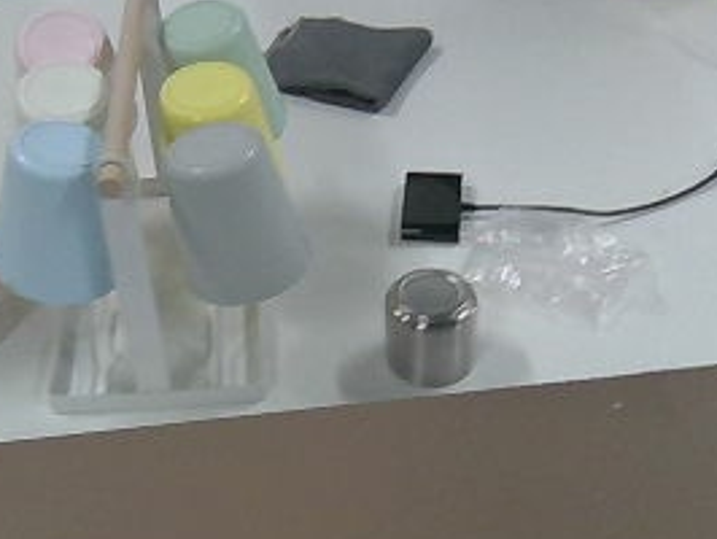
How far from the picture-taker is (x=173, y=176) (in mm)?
648

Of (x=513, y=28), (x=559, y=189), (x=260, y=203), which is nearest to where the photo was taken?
(x=260, y=203)

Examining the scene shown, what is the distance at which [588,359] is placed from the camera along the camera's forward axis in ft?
2.514

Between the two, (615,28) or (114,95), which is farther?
(615,28)

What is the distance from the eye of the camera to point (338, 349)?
2.552 feet

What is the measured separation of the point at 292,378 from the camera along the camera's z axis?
0.753 m

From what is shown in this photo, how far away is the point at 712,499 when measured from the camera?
556mm

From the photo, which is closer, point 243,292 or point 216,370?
point 243,292

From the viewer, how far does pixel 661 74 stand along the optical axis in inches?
41.01

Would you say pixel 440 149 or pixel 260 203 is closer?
pixel 260 203

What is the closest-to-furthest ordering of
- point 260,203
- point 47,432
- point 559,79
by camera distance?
point 260,203, point 47,432, point 559,79

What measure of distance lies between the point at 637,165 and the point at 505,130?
10.6cm

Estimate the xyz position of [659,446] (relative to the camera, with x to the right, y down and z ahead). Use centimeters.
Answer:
(14.2, 8.3, 58.4)

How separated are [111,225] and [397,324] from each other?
0.177 metres

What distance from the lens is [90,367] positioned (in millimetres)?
750

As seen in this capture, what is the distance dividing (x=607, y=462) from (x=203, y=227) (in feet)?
0.788

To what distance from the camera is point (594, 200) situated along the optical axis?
2.961 ft

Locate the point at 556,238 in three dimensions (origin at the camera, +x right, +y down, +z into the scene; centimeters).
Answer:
(13.7, -2.1, 86.8)

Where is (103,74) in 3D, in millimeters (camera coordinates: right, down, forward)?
(-141, -107, 717)

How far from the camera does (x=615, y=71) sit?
104.5cm

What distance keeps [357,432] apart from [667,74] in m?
0.564

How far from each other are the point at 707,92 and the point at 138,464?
62.4 cm

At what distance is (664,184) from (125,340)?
408 mm
